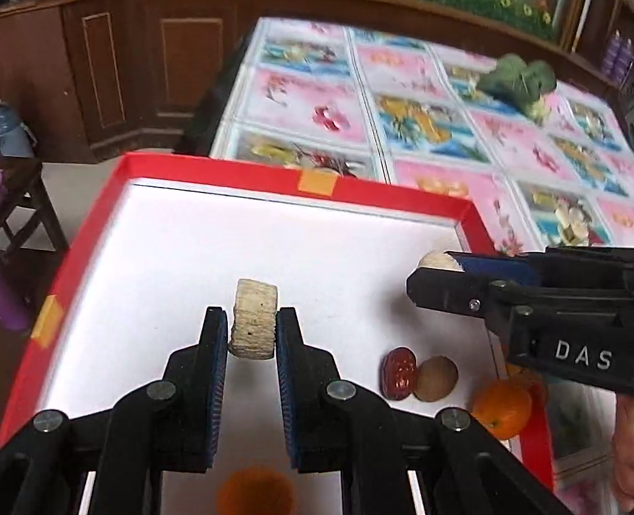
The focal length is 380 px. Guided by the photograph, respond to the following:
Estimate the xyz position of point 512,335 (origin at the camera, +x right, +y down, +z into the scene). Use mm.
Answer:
(64, 26, 109)

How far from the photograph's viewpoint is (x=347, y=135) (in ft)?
1.172

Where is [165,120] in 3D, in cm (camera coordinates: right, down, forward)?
(-60.6, -55.6, 137.3)

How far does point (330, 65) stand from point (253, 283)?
0.433 m

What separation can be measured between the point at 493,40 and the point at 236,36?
97.5cm

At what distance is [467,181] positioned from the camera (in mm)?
343

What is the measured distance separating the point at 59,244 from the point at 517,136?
39.17 inches

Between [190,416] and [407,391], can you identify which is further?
[407,391]

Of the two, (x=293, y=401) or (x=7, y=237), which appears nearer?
(x=293, y=401)

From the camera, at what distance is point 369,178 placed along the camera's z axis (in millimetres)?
320

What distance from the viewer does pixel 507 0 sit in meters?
1.108

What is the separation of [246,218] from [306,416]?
181mm

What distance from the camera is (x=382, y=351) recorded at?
0.671 ft

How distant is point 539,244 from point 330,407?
304 millimetres

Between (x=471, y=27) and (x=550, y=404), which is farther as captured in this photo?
(x=471, y=27)

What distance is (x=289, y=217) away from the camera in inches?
10.03

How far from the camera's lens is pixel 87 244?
183mm

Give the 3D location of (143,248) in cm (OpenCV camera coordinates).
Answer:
(-10.4, -0.4, 21.1)

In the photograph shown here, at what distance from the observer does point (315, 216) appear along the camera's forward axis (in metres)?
0.261

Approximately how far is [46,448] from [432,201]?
0.270 metres

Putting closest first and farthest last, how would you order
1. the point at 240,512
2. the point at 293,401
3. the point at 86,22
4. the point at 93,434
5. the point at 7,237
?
the point at 93,434
the point at 293,401
the point at 240,512
the point at 7,237
the point at 86,22

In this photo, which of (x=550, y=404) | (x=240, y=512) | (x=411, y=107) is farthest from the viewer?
(x=411, y=107)

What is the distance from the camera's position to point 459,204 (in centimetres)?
27.4
